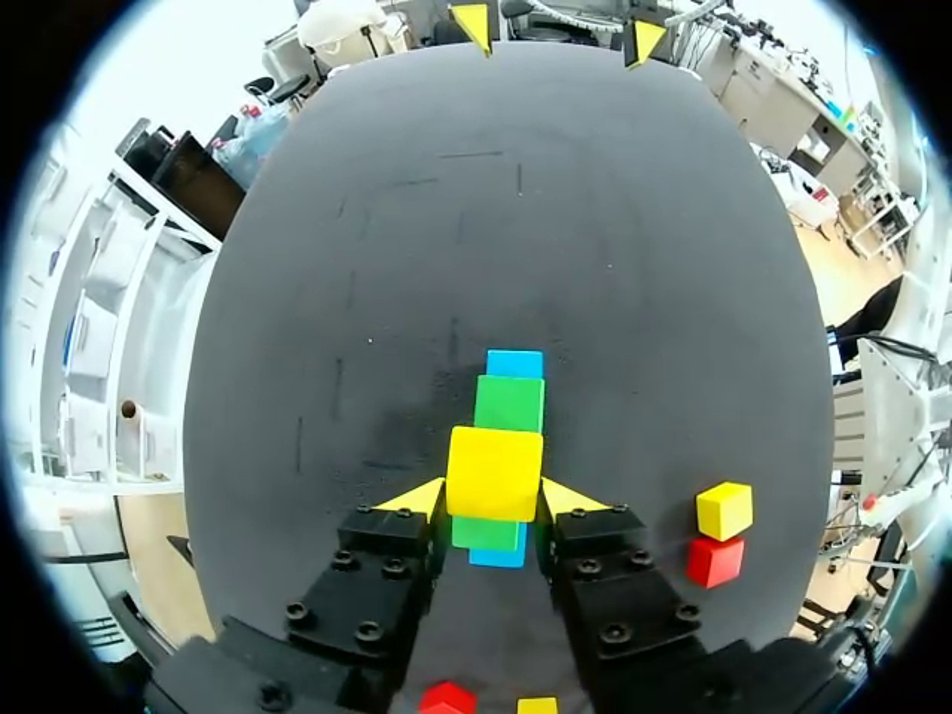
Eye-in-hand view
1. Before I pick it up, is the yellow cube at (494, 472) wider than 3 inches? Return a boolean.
false
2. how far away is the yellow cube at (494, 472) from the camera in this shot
4.1 inches
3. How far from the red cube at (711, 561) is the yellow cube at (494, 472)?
6.8 inches
